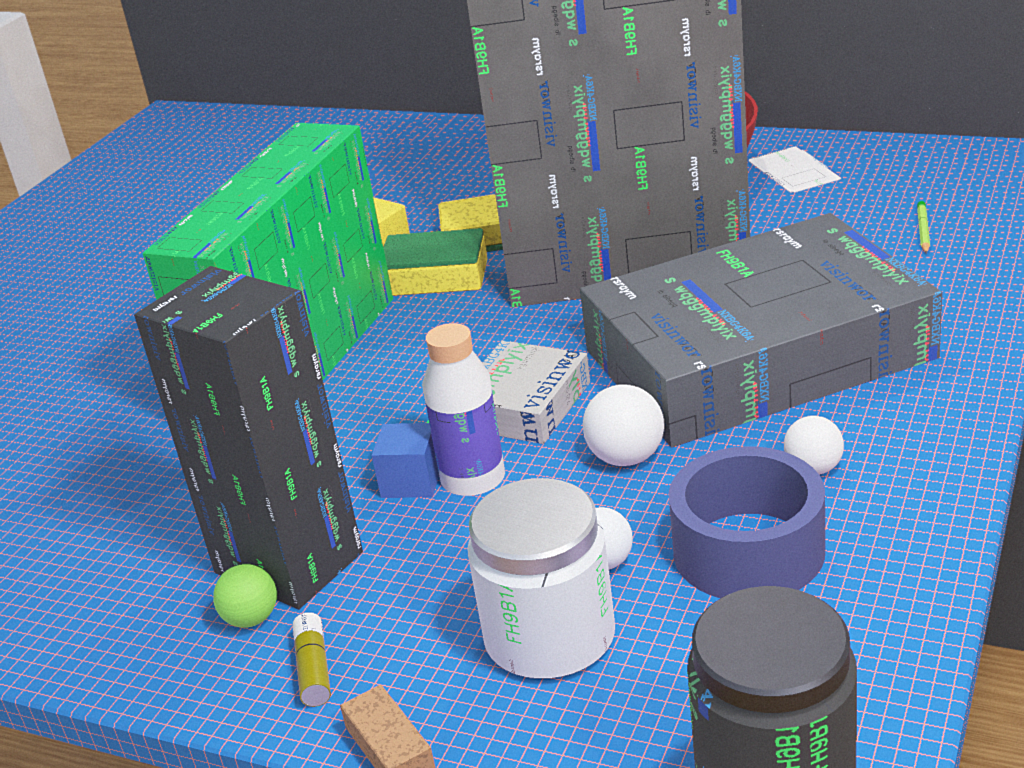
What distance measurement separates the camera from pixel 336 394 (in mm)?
1141

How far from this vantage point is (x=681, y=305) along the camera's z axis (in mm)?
1075

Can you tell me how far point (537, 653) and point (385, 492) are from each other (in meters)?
0.23

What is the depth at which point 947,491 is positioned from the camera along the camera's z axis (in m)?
0.95

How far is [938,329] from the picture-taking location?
3.485 feet

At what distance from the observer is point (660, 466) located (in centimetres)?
100.9

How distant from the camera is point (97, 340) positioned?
4.150ft

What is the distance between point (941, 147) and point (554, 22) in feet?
1.57

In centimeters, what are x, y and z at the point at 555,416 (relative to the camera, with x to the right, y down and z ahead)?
(3.2, 2.4, 105.9)

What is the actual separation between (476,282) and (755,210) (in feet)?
0.89

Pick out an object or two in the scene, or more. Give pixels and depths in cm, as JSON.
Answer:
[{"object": "pencil", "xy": [923, 226], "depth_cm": 123.5}, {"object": "jar", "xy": [541, 578], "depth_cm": 80.5}]

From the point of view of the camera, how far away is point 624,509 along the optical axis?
974 millimetres

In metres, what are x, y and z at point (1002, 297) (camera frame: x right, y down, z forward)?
(0.389, -0.069, 1.137)

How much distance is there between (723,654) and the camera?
0.68m

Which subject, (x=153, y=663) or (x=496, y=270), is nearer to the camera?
(x=153, y=663)

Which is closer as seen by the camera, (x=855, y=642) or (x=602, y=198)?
(x=855, y=642)

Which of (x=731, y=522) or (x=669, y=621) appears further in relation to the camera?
(x=731, y=522)

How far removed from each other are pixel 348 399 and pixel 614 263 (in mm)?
252
